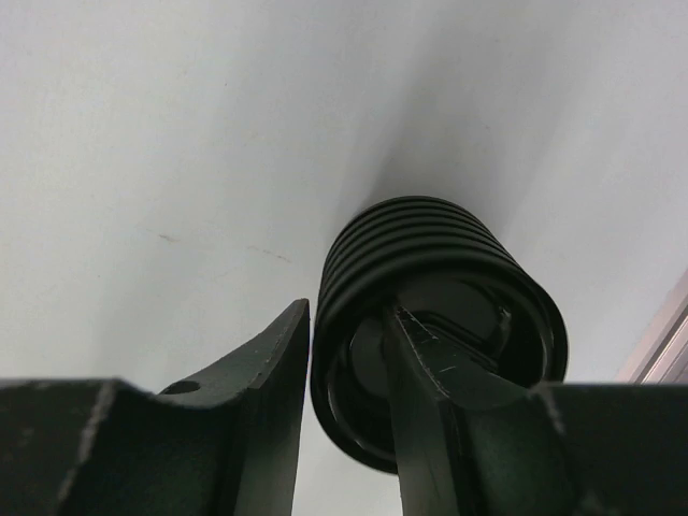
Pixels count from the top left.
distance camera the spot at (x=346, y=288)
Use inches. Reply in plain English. In this image, the depth of the spot at (x=346, y=288) is roughly 6.0in.
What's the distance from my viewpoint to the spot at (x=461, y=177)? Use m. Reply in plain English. Looking through the camera, the spot at (x=461, y=177) is about 0.213m away.
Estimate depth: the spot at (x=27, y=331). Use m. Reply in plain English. The distance between the lens and the spot at (x=27, y=331) is 0.244m.
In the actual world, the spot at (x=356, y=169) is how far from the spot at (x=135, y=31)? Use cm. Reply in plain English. The spot at (x=356, y=169) and the spot at (x=135, y=31) sit about 12.2cm from each other.
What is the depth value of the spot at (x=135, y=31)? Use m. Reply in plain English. The depth of the spot at (x=135, y=31) is 0.195m.
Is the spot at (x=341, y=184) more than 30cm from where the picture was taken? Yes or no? no
